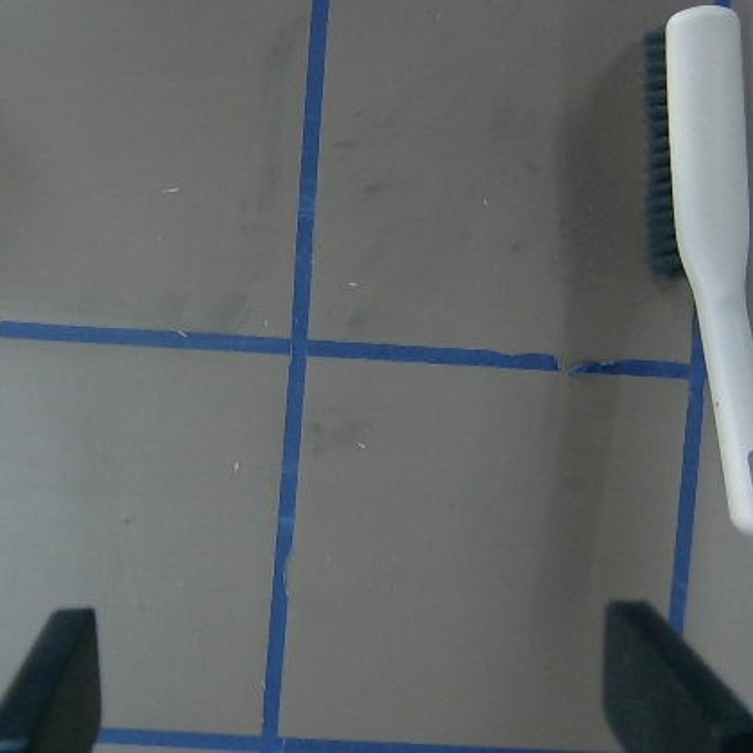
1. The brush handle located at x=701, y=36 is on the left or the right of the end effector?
right
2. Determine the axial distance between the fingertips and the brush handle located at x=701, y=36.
30.0 centimeters
